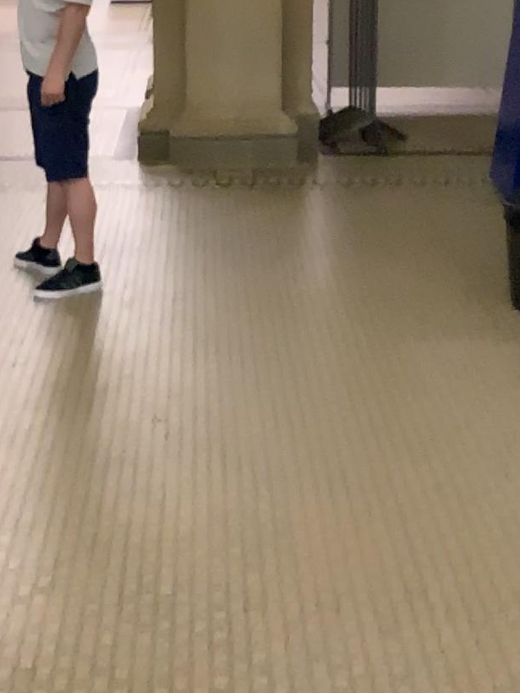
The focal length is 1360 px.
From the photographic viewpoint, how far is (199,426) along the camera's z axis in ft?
13.0

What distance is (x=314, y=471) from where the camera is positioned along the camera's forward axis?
145 inches

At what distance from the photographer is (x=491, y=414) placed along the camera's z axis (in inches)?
159

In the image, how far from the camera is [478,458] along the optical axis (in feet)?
12.3

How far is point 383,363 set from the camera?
14.5ft
